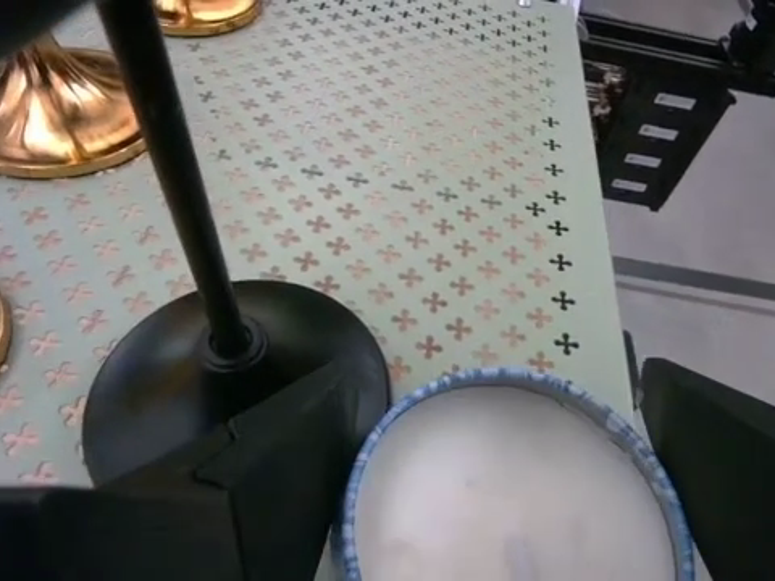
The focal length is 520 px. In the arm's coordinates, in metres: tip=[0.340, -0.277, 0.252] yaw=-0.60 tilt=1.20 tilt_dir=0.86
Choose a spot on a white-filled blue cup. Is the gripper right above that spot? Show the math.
White-filled blue cup: pixel (511, 483)
Where the gripper would land: (504, 386)
Gap right in the picture: about 0.000 m
Gap up in the picture: about -0.021 m
Picture right, in the arm's axes = (cos(yaw), sin(yaw)) = (cos(-0.60), sin(-0.60)) = (0.825, -0.565)
Picture up, in the arm's axes = (-sin(yaw), cos(yaw)) = (0.565, 0.825)
Move = gap right * picture right + gap up * picture up = 0.000 * (0.825, -0.565) + (-0.021) * (0.565, 0.825) = (-0.012, -0.017) m
New position = tip + move = (0.340, -0.277) + (-0.012, -0.017) = (0.328, -0.294) m
Distance to move = sqrt((-0.012)^2 + (-0.017)^2) = 0.021 m
Lined up (within 0.02 m)? 0.021 >= 0.02, so no
